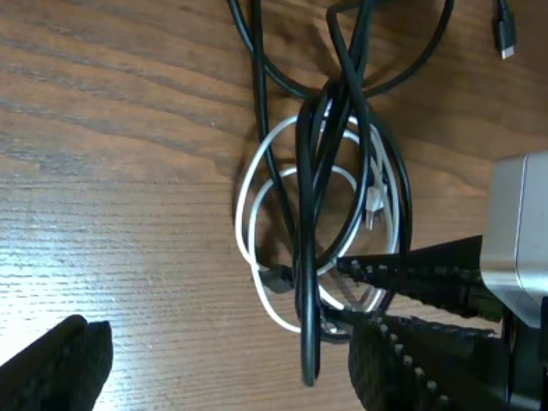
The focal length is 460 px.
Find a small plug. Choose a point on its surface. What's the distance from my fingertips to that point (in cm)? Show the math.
Where the fingertips would meet: at (228, 343), depth ≈ 9.5 cm
Small plug: at (503, 34), depth ≈ 27.8 cm
Ahead = object depth − fingertip depth = 27.8 − 9.5 = 18.3 cm
Right of the fingertips ≈ 16.8 cm
Down from the fingertips ≈ -12.5 cm
Straight-line distance = √(ahead² + right² + down²) = √(18.3² + 16.8² + (-12.5)²) = 27.8 cm
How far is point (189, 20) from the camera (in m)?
0.200
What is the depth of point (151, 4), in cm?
19.2
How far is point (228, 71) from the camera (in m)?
0.214
